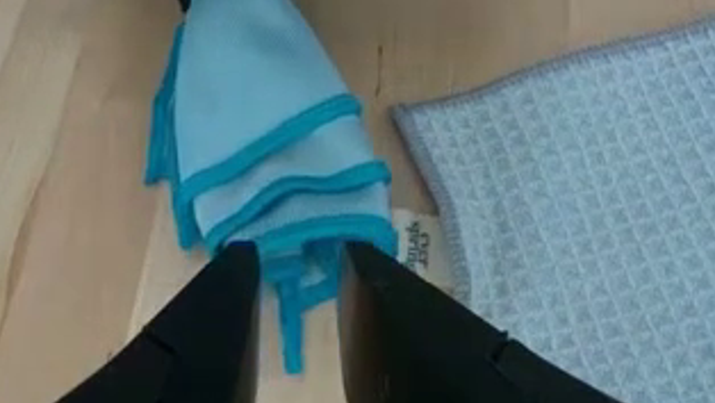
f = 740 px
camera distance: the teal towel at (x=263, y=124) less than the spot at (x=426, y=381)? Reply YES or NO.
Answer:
NO
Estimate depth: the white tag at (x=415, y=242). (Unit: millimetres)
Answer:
252 mm
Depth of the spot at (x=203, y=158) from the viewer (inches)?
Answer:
9.0 in
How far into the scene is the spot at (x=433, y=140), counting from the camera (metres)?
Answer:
0.261 m
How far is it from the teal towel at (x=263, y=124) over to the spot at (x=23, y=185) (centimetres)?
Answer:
10.4 cm
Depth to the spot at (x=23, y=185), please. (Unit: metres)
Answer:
0.264 m
